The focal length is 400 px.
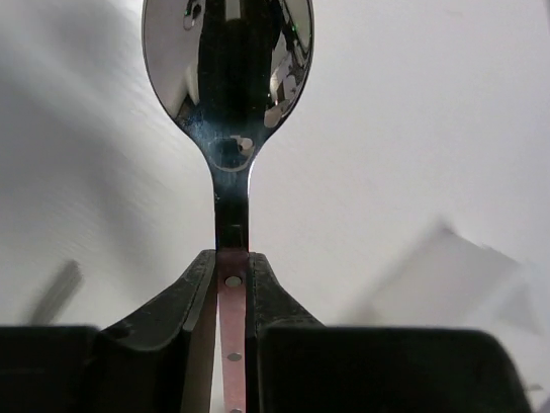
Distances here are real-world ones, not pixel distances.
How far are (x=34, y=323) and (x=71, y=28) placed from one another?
0.170 metres

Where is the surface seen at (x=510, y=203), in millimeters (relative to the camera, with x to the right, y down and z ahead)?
(236, -2, 412)

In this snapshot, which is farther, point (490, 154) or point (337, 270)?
point (490, 154)

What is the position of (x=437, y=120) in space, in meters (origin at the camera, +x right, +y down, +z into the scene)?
(0.125, -0.066, 0.317)

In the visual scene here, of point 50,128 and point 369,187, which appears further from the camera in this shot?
point 369,187

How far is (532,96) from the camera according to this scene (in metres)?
0.357

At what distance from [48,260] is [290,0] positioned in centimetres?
19.6

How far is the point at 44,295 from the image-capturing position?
8.90 inches

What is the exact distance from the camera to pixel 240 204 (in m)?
0.127

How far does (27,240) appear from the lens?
209mm

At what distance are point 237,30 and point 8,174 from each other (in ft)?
0.513

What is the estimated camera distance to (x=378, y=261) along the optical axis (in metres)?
0.355

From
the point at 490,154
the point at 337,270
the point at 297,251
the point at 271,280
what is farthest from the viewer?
the point at 490,154

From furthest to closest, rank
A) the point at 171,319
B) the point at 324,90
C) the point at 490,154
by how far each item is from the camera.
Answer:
the point at 490,154 → the point at 324,90 → the point at 171,319

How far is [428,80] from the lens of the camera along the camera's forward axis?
29.5 centimetres

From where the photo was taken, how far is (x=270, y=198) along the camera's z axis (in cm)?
27.4

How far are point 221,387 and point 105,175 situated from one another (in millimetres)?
209

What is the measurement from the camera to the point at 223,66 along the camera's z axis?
107 millimetres

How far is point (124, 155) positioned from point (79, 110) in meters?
0.033

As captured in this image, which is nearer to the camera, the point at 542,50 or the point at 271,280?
the point at 271,280

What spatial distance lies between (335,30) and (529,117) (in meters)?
0.227

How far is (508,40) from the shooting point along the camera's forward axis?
0.316 meters

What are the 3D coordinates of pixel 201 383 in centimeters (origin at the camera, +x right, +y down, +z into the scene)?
(-1.7, 4.2, 9.2)
